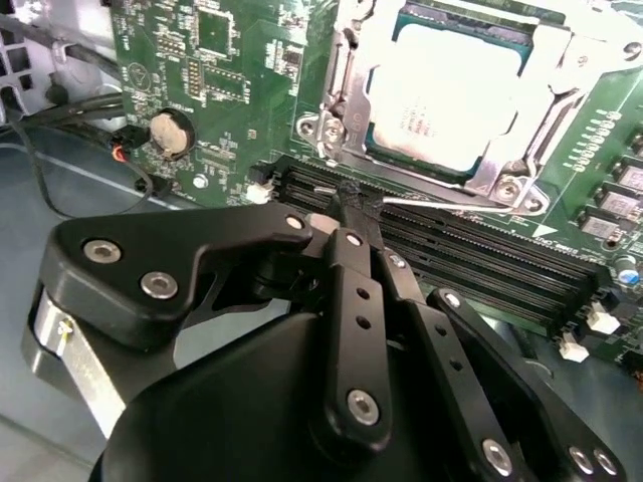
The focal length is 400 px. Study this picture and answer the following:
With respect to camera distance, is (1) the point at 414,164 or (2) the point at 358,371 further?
(1) the point at 414,164

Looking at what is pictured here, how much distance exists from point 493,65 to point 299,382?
0.111m

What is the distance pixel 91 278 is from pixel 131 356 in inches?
0.59

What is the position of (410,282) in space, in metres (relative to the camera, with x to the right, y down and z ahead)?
(0.027, 0.013, 0.119)

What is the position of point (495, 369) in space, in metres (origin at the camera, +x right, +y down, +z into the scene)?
(0.044, 0.032, 0.099)

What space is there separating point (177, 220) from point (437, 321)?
0.215 feet

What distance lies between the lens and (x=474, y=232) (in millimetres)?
166

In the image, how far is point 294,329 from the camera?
0.082 metres

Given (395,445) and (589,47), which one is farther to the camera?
(589,47)

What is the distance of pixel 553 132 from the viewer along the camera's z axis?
0.131 meters

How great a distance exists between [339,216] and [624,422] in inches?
5.65

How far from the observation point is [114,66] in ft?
0.661

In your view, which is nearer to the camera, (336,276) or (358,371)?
(358,371)

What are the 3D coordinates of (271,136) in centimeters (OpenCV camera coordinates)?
(-2.1, -4.5, 17.5)

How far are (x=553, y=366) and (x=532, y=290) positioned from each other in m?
0.038

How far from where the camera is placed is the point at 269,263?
0.107m

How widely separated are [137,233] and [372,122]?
3.83 inches

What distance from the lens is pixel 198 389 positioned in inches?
2.38

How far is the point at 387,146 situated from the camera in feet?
0.493

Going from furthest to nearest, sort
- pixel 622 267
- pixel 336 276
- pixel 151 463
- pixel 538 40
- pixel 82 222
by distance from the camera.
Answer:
pixel 622 267 → pixel 538 40 → pixel 336 276 → pixel 82 222 → pixel 151 463

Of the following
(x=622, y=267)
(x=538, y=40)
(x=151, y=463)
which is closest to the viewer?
(x=151, y=463)

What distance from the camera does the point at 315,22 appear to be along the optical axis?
141 millimetres

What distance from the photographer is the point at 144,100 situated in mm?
189
